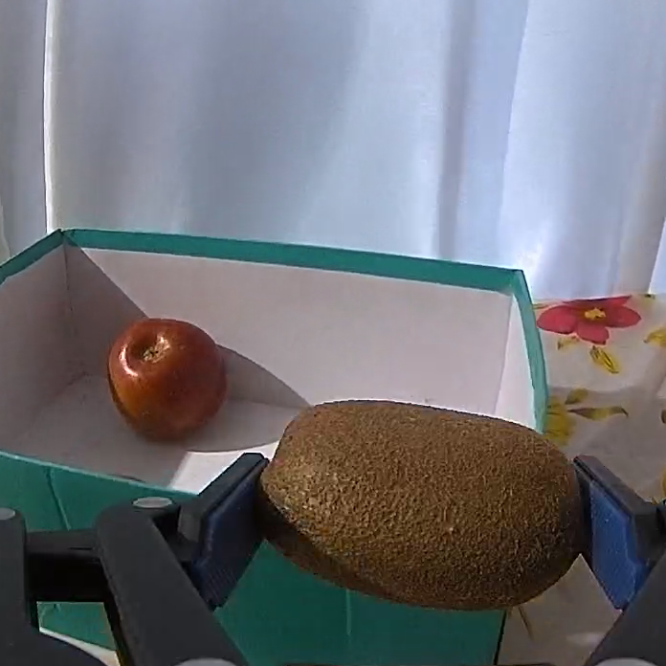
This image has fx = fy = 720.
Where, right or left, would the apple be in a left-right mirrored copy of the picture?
right
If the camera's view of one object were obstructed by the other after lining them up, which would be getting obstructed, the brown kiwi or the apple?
the apple
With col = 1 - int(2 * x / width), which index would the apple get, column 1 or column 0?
column 1
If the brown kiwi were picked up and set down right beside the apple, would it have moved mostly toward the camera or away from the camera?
away from the camera
